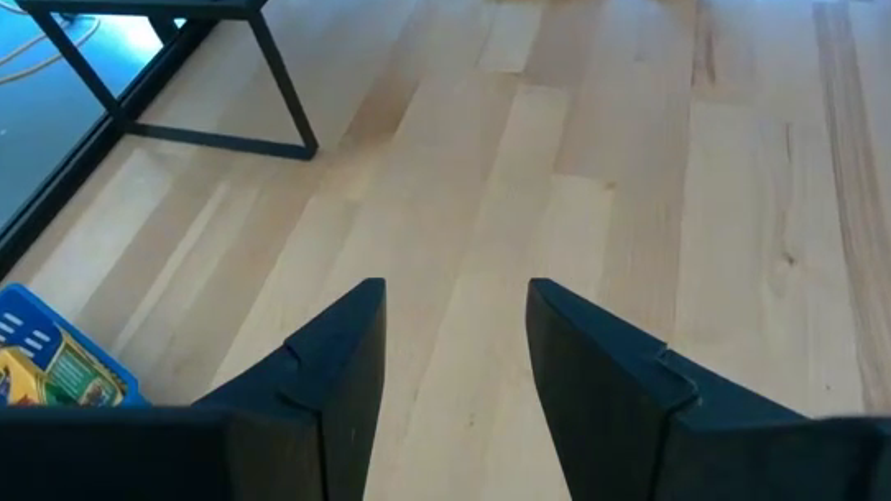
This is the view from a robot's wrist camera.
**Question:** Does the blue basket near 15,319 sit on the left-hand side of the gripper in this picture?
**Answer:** Yes.

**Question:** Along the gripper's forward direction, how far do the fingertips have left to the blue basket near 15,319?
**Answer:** About 9.0 in.

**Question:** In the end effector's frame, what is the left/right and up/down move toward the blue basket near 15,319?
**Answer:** Left 11.4 in, then down 5.7 in.

